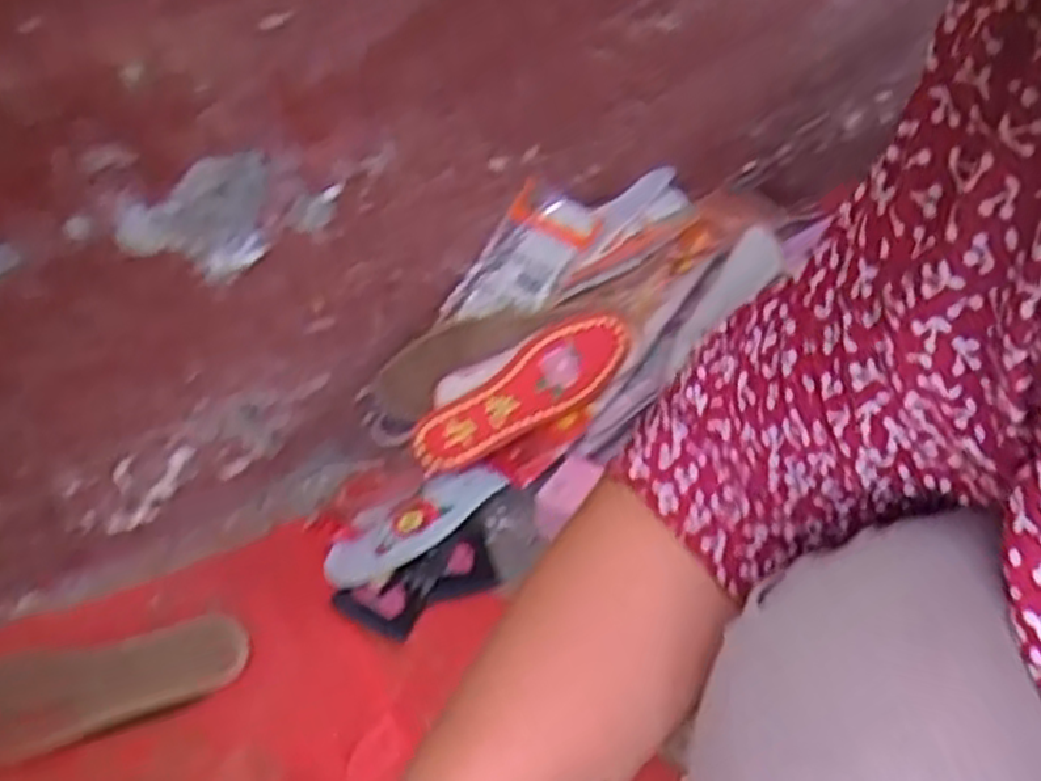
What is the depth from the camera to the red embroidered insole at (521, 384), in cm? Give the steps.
Edge pixels: (412, 448), (630, 330)
Real span across the line of sight ~ 21.6 cm
Span in pixels = sqrt((630 - 412)**2 + (448 - 330)**2) = 248 px
Focal length ~ 1030 px
Depth = focal length * real span / span in pixels = 1030 * 21.6 / 248 = 89.7 cm
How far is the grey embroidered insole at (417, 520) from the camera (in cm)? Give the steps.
Edge pixels: (325, 576), (498, 471)
Real span across the line of sight ~ 17.3 cm
Span in pixels = sqrt((498 - 325)**2 + (576 - 471)**2) = 202 px
Depth = focal length * real span / span in pixels = 1030 * 17.3 / 202 = 88.2 cm
